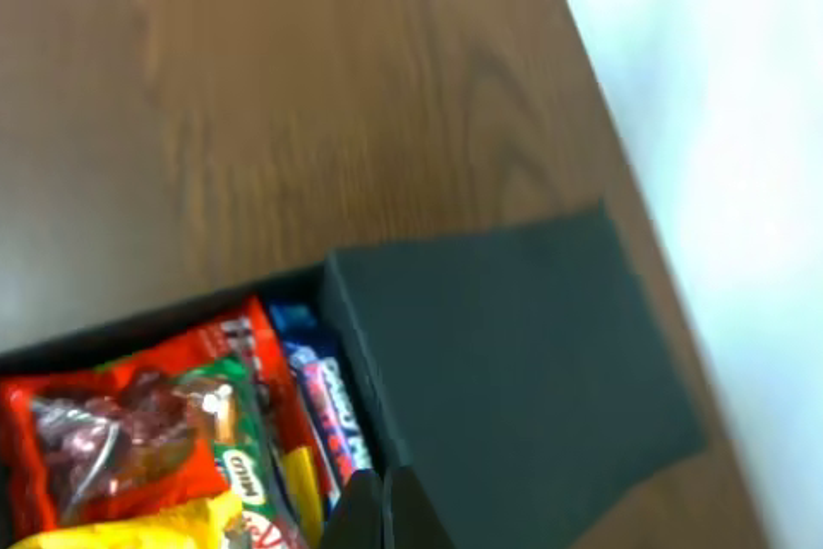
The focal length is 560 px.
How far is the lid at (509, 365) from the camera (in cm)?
36.3
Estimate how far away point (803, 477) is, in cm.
38.8
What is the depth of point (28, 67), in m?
0.369
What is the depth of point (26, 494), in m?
0.256
